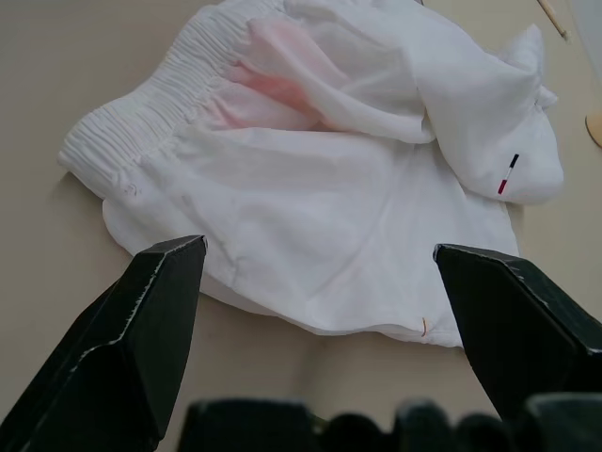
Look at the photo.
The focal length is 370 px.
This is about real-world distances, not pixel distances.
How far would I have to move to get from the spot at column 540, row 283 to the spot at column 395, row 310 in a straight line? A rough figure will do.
110mm.

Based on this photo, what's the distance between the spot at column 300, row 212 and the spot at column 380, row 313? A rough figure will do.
59mm.

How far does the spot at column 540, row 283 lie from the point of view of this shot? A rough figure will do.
66mm.

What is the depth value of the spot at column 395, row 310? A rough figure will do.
172mm.

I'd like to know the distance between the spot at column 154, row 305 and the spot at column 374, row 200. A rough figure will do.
140mm.

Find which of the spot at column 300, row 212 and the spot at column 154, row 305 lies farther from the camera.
The spot at column 300, row 212.

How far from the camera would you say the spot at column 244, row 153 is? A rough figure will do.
152mm.

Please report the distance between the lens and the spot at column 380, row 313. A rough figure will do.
166mm.

